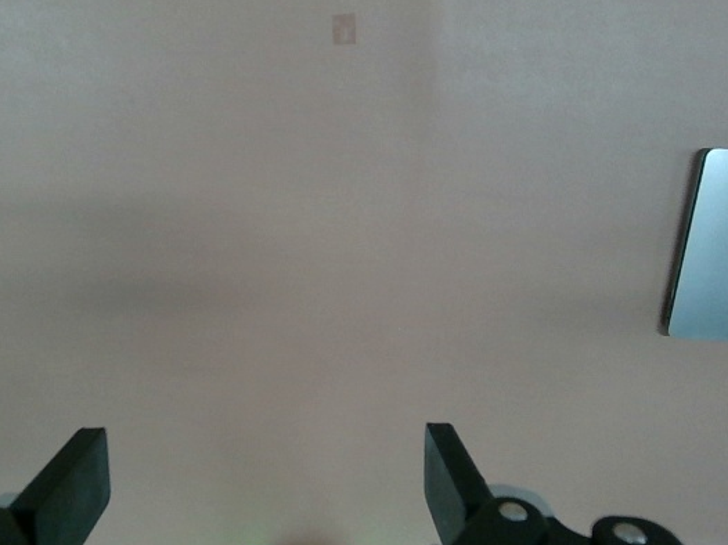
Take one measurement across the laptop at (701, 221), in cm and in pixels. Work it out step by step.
Actual span ~ 21.1 cm
Edge pixels: (701, 150), (701, 339)
Span in the image = 339 - 150 = 189 px
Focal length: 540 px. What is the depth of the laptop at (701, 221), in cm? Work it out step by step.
Depth = focal length * actual span / span in the image = 540 * 21.1 / 189 = 60.3 cm
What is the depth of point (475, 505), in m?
0.112
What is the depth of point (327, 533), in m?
0.675
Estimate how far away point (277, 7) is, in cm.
54.4
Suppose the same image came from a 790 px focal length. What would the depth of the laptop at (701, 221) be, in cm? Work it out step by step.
Depth = focal length * actual span / span in the image = 790 * 21.1 / 189 = 88.2 cm
